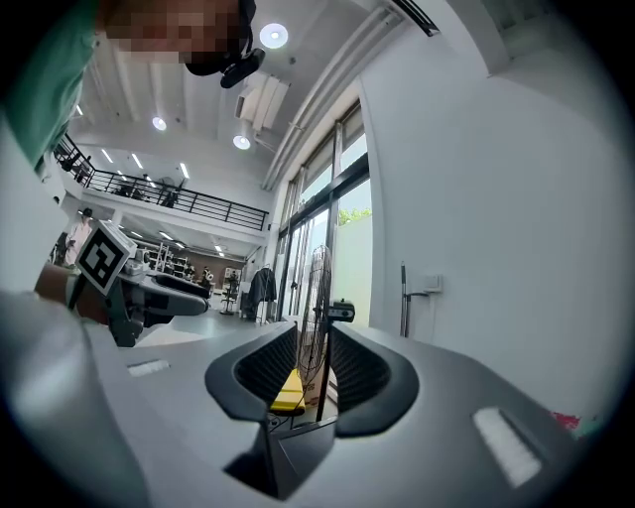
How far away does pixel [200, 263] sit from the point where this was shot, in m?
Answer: about 5.46 m
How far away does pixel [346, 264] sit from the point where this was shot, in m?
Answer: about 1.67 m
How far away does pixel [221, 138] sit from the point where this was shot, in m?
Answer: about 4.02 m
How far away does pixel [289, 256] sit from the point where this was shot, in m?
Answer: about 3.31 m
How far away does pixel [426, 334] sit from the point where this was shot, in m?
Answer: about 0.55 m
